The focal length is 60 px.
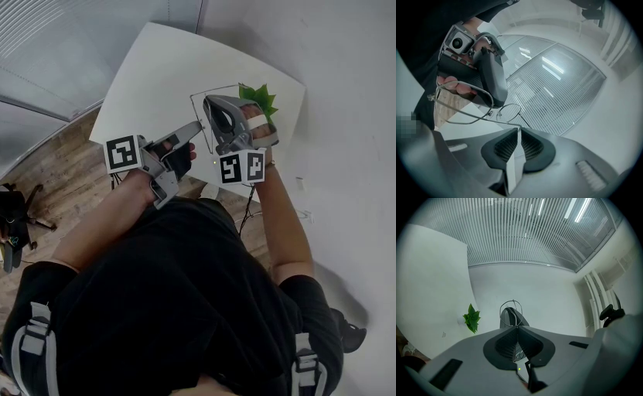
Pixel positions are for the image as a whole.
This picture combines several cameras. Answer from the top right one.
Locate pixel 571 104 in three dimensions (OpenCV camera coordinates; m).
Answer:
(0.617, 0.071, 0.556)

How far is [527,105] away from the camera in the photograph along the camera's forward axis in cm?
78.1

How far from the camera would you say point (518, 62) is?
1.095m

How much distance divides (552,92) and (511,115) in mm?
655

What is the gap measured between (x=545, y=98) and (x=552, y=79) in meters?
0.308

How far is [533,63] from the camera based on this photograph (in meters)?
0.944

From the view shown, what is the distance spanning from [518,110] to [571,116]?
67.2 cm

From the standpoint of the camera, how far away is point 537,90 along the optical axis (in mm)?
785

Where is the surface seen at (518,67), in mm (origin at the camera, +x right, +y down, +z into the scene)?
(-30, -592, 1053)

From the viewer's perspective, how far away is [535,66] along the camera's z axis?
2.986 feet

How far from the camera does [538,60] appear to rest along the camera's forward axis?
0.926 meters

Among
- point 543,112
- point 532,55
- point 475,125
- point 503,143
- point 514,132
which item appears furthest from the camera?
point 532,55

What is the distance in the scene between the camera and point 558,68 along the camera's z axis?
0.736 metres

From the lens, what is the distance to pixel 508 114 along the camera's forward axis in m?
0.859

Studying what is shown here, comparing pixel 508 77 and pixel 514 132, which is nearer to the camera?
pixel 514 132

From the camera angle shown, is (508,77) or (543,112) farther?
(508,77)

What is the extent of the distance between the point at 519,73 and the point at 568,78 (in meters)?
0.773
